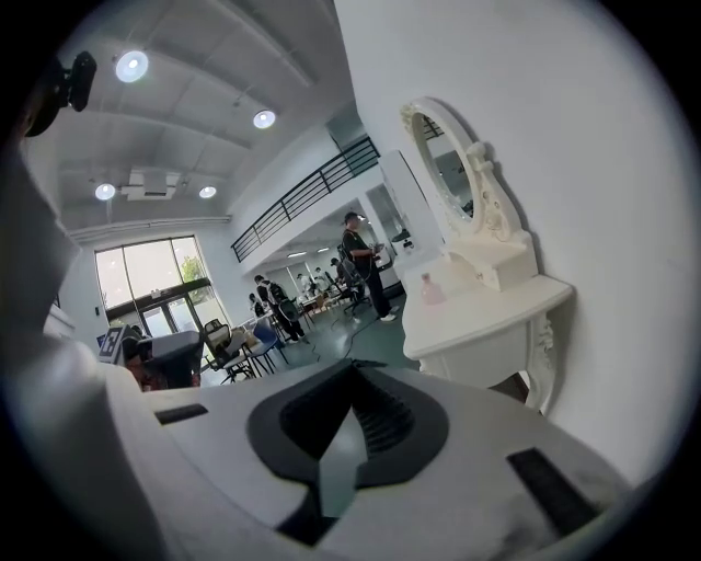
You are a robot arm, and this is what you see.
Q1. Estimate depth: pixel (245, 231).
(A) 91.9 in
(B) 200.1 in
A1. (B) 200.1 in

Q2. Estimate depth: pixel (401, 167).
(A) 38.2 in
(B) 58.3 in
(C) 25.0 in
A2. (B) 58.3 in

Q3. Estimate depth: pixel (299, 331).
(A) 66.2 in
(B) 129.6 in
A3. (B) 129.6 in

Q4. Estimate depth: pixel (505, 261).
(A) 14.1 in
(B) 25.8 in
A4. (A) 14.1 in

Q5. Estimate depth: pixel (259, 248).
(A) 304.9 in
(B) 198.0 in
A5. (B) 198.0 in

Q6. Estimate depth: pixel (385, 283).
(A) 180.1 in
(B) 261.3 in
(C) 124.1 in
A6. (C) 124.1 in

